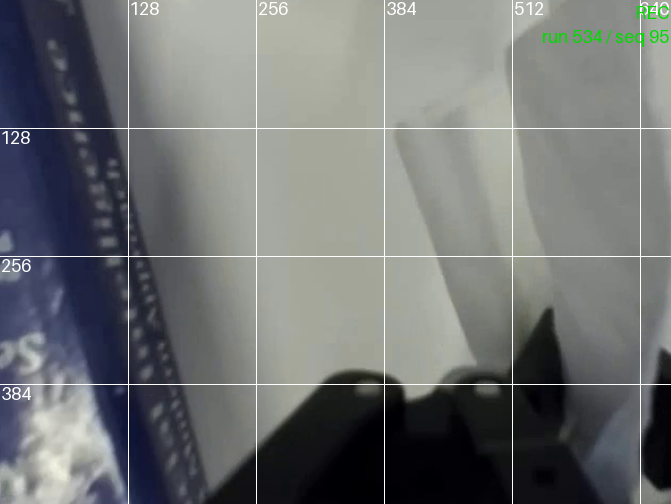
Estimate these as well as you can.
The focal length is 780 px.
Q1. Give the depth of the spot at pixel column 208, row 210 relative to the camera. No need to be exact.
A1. 209 millimetres

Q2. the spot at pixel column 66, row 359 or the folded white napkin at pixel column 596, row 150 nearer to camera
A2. the folded white napkin at pixel column 596, row 150

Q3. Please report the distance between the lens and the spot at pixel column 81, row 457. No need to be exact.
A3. 165 millimetres

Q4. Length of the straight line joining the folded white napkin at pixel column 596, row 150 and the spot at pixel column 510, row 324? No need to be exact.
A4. 46 millimetres

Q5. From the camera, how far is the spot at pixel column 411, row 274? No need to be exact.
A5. 207 millimetres

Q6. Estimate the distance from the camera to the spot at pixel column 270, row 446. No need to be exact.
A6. 110 millimetres

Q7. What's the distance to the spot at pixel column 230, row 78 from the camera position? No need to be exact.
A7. 206 millimetres

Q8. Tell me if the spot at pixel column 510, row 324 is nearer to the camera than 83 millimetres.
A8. no

